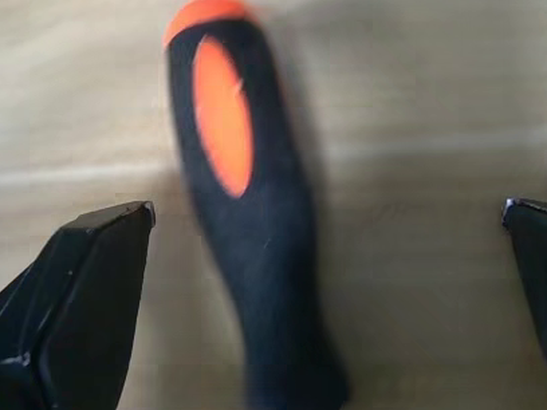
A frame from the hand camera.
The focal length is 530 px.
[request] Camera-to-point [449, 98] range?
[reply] 11.4 cm
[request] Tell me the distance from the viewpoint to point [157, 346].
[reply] 10.6 cm
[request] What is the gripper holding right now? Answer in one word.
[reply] Nothing
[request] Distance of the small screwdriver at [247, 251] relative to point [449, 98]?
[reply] 5.7 cm
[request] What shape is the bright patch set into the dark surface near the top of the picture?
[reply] It is a long, narrow oval.
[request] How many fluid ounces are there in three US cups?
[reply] Three US cups hold 24 US fluid ounces.
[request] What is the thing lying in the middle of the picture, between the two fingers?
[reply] It is a black and orange tool handle that looks like a screwdriver's.
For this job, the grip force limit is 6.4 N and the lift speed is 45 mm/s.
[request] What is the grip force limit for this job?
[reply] 6.4 N
